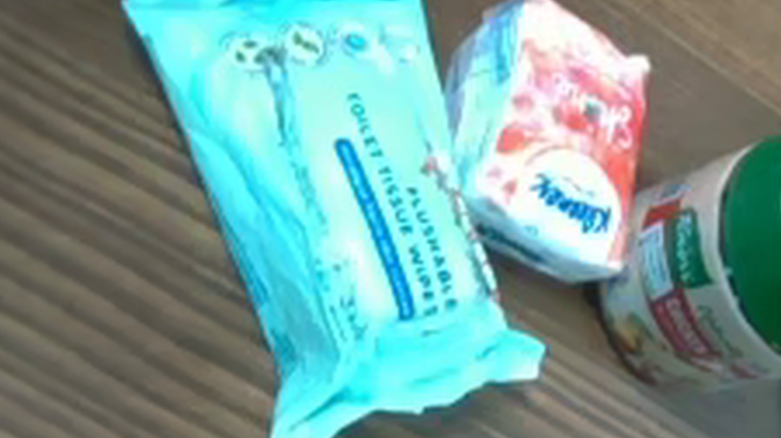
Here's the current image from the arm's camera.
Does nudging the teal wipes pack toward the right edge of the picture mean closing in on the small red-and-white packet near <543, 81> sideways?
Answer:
yes
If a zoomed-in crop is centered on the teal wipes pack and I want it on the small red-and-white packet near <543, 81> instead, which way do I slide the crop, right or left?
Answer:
right
